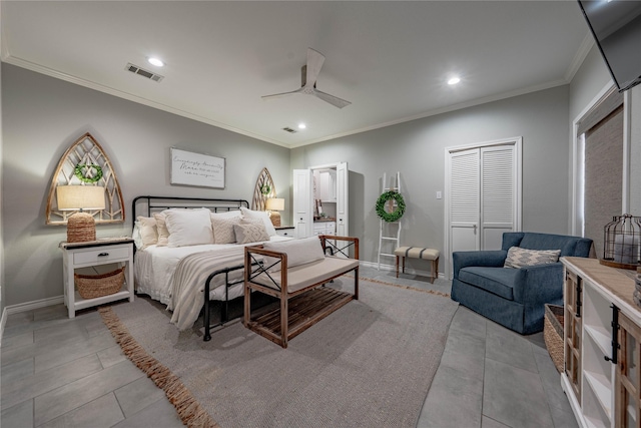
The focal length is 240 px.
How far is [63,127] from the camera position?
276 centimetres

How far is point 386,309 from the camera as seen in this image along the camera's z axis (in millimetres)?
2629

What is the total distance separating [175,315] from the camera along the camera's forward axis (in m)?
2.10

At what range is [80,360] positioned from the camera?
1.74 meters

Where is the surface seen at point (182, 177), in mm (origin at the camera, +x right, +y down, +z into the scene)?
(-2200, -576, 3799)

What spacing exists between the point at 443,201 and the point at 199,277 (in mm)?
3506

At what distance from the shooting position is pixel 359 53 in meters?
2.40

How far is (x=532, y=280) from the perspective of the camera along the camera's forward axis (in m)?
2.10

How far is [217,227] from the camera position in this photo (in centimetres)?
334

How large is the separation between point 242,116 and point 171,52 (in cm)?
161

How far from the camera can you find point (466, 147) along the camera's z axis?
354 cm

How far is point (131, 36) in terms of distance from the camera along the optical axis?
2.16 m

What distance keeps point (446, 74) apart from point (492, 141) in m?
1.26

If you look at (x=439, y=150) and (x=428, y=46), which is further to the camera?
(x=439, y=150)

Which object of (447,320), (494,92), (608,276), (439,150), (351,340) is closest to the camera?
(608,276)

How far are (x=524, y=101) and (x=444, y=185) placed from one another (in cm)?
141

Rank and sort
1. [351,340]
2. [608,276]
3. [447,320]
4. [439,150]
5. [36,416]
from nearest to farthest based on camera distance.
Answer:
1. [608,276]
2. [36,416]
3. [351,340]
4. [447,320]
5. [439,150]

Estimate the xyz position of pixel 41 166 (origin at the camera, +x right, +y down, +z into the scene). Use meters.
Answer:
(-3.09, -0.52, 2.63)

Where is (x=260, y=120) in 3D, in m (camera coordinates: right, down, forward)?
(-1.04, -1.63, 4.16)

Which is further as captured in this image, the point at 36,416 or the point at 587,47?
the point at 587,47

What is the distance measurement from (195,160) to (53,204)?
175cm

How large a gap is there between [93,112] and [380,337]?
4178mm

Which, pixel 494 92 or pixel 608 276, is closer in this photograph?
pixel 608 276
